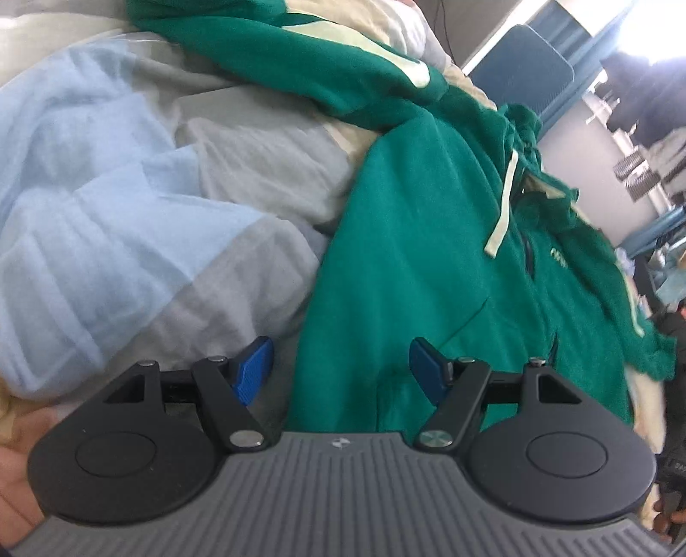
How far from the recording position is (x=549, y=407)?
0.063m

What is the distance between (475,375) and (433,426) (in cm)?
3.1

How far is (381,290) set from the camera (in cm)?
19.4

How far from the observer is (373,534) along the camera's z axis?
37mm

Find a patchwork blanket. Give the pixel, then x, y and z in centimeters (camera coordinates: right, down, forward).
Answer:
(129, 180), at (-11.8, -5.0, 14.5)

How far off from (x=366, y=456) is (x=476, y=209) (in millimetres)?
313

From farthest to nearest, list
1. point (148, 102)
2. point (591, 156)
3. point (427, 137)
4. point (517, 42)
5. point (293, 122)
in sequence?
1. point (591, 156)
2. point (517, 42)
3. point (427, 137)
4. point (293, 122)
5. point (148, 102)

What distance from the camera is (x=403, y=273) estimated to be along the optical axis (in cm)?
21.5

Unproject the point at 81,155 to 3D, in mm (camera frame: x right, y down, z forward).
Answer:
(-158, -69, 138)

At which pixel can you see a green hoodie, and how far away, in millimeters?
[412, 240], 245 millimeters

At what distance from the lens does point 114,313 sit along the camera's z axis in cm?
10.9

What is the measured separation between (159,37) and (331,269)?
262mm

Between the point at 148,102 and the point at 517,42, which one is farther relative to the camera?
the point at 517,42

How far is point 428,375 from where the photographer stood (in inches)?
4.57

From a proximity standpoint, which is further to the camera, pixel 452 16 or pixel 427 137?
pixel 452 16

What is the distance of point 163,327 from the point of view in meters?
0.124

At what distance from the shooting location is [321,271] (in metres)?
0.188

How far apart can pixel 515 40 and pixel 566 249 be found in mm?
1236

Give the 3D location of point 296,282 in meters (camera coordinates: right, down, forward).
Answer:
(-0.026, 0.006, 0.177)
